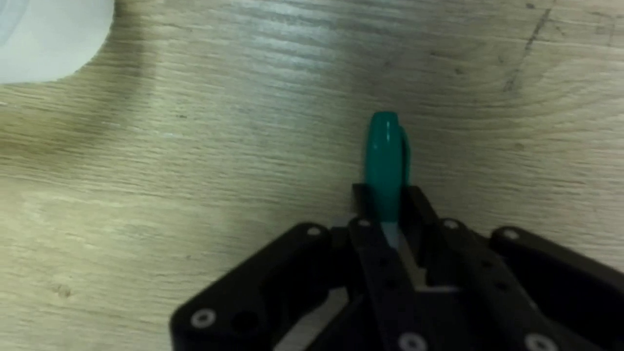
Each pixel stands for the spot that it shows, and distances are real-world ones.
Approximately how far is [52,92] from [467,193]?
218 mm

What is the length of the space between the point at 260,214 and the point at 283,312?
0.085 m

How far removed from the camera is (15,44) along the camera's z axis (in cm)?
12.0

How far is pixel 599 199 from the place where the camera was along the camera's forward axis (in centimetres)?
18.8

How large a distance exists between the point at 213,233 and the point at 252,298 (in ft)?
0.342

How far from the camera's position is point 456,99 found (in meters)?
0.182

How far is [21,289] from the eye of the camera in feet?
0.624

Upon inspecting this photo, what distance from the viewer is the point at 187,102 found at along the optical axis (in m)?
0.181

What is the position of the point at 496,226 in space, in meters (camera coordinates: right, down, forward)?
(0.096, 0.027, 0.190)

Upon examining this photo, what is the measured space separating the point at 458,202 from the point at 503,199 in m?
0.023

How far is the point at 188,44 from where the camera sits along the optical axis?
178mm

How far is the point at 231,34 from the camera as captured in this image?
0.583 ft

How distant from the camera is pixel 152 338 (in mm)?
193

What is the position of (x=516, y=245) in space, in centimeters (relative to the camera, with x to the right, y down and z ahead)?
(6.4, 2.2, 11.4)

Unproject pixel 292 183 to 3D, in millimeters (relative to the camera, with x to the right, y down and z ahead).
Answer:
(-11, 4, 185)

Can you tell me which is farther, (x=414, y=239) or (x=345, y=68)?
(x=345, y=68)

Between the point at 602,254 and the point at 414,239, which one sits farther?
the point at 602,254

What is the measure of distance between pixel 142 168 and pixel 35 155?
0.179 ft

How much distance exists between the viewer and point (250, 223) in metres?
0.187

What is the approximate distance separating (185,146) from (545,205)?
190 millimetres

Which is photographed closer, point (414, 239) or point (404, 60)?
point (414, 239)
